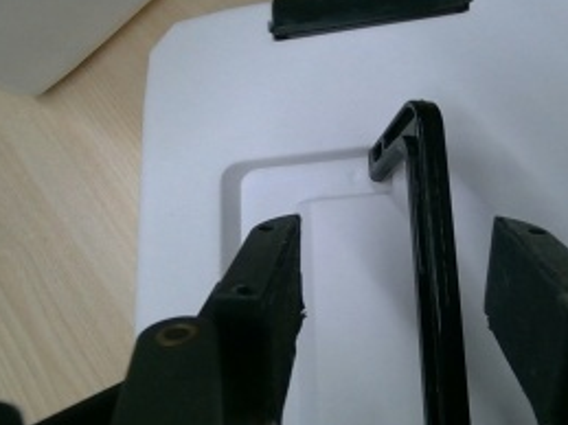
Of the two, point (395, 1) and point (277, 397), the farther is point (395, 1).
A string stretched from point (365, 290) to point (481, 47) would measure 8.8 centimetres.
Comparing point (91, 412) with point (481, 27), the nearer to the camera is point (91, 412).
From the lens, point (481, 47) is about 14.9 centimetres away.
